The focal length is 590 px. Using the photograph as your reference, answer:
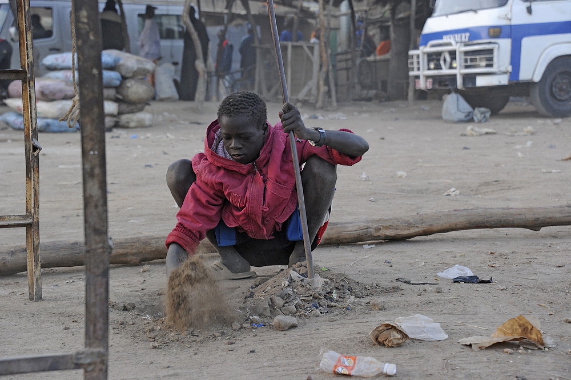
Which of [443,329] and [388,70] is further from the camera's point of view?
[388,70]

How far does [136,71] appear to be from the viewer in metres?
10.3

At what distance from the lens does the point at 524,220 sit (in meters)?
3.57

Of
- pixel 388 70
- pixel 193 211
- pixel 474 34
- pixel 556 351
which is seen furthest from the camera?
pixel 388 70

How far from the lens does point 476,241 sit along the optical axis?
366 centimetres

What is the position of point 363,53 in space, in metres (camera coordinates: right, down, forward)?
(2.23, -3.90, 16.97)

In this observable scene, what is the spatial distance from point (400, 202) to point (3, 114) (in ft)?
27.7

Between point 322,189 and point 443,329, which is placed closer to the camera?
point 443,329

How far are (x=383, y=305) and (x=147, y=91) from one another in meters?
8.71

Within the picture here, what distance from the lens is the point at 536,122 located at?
10.3m

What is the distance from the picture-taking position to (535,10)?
980 cm

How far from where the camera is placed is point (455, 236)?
3811 mm

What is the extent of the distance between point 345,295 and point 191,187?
833 mm

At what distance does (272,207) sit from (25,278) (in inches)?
57.1

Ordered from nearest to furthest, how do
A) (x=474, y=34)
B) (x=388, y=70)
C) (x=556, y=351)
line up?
(x=556, y=351), (x=474, y=34), (x=388, y=70)

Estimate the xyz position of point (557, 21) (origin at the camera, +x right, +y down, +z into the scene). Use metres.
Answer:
(4.55, -2.81, 9.88)

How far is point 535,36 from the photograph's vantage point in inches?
391

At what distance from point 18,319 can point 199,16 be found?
42.4ft

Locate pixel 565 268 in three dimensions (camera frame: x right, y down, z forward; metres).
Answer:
(1.40, 0.39, 2.96)

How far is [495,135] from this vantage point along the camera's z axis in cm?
901

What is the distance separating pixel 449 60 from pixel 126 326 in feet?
30.8

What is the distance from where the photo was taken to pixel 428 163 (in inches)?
265

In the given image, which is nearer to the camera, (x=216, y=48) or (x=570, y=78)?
(x=570, y=78)
